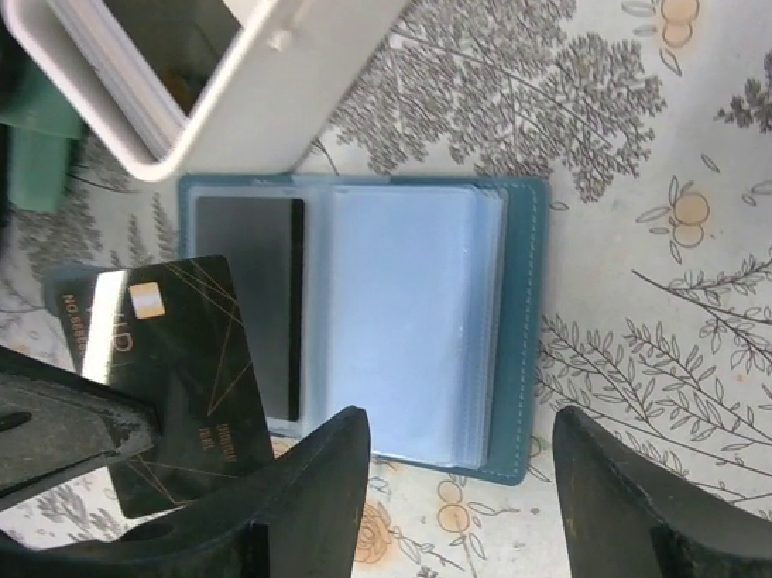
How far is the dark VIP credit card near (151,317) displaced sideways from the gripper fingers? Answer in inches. left: 4.0 inches
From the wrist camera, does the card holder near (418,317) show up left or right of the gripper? left
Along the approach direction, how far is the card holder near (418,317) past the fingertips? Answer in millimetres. 62 millimetres
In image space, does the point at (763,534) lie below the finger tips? yep
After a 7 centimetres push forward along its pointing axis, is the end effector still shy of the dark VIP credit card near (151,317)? nope
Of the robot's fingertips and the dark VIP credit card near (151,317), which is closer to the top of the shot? the dark VIP credit card near (151,317)
